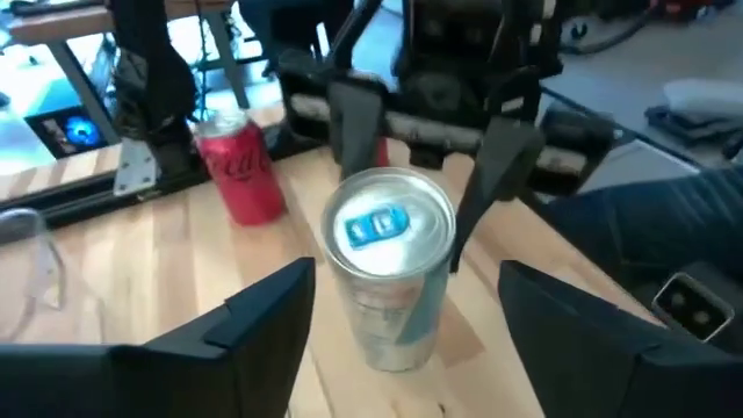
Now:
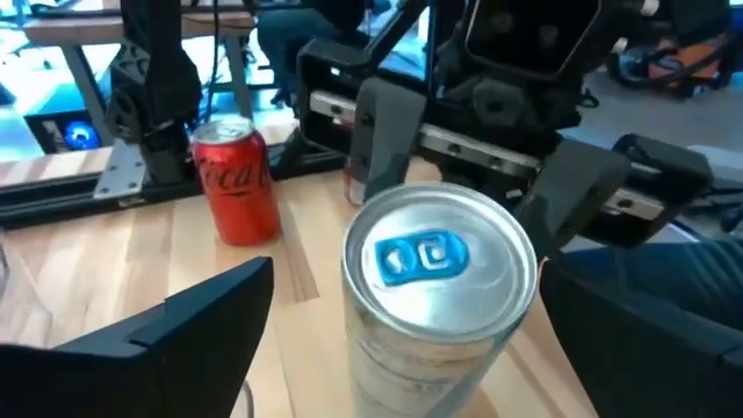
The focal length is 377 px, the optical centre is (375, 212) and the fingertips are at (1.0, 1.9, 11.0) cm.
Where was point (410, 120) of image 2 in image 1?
[370, 114]
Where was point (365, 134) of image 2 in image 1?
[336, 129]
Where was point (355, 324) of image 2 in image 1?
[340, 281]
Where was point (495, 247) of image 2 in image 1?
[428, 211]
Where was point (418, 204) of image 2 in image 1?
[371, 187]
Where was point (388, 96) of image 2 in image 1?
[350, 97]
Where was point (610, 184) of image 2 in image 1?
[532, 152]
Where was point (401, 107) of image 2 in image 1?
[361, 105]
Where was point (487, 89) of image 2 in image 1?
[429, 82]
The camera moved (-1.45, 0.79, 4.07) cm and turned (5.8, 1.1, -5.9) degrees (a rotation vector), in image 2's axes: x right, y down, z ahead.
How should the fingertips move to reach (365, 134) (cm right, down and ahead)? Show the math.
In image 1: (336, 129)
Lens distortion: small
Without the rotation = (336, 129) rotated by (-5.8, -1.1, 5.9) degrees = (336, 164)
Shift in y = 164 − 134 = 30 px
Pixels from centre = 164 − 212 = -48 px
Depth = (focal length × move down − pixels from centre × move ahead) ÷ shift = (377 × 0.79 − (-48) × 4.07) ÷ 30 = (297.83 − (-195.36)) ÷ 30 = 493.19 ÷ 30 = 16.4 cm
Right of the camera = (x − centre x) × depth ÷ focal length = (365 − 375) × 16.4 ÷ 377 = -0.4 cm
Down from the camera = (y − centre y) × depth ÷ focal length = (134 − 212) × 16.4 ÷ 377 = -3.4 cm
Offset = (right, down, depth) − fingertips = (-0.4, -3.4, 16.4) − (1.0, 1.9, 11.0) = (-1.4, -5.3, 5.4) cm
Between the fingers? no
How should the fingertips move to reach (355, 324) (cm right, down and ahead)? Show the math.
In image 1: (340, 281)
Lens distortion: small
Without the rotation = (340, 281) rotated by (-5.8, -1.1, 5.9) degrees = (323, 317)
Shift in x = 323 − 355 = -32 px
Pixels from centre = 323 − 375 = -52 px
Depth = (focal length × move right − pixels from centre × move ahead) ÷ shift = (377 × (-1.45) − (-52) × 4.07) ÷ (-32) = (-546.65 − (-211.64)) ÷ (-32) = -335.01 ÷ (-32) = 10.5 cm
Right of the camera = (x − centre x) × depth ÷ focal length = (355 − 375) × 10.5 ÷ 377 = -0.6 cm
Down from the camera = (y − centre y) × depth ÷ focal length = (324 − 212) × 10.5 ÷ 377 = 3.1 cm
Offset = (right, down, depth) − fingertips = (-0.6, 3.1, 10.5) − (1.0, 1.9, 11.0) = (-1.6, 1.2, -0.5) cm
Between the fingers? yes
